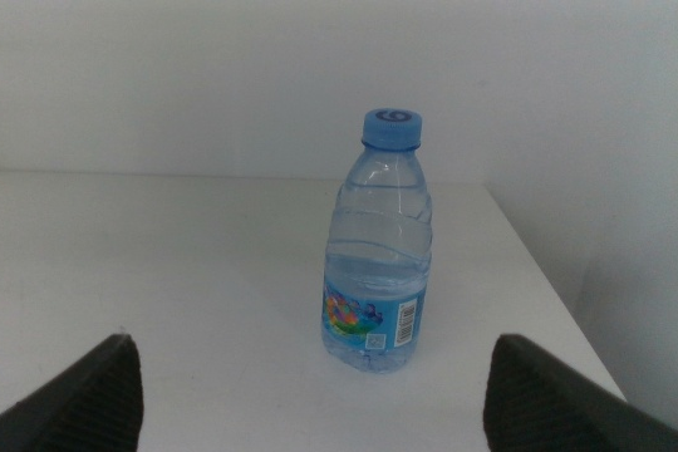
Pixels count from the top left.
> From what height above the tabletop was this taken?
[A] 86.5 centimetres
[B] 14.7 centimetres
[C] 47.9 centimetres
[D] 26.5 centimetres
D
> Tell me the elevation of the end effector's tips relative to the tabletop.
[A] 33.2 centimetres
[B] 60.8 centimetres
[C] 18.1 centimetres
C
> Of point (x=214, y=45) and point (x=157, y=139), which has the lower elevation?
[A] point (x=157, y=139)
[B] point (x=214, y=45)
A
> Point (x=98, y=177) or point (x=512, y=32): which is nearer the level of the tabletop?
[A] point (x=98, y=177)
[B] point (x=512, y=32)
A
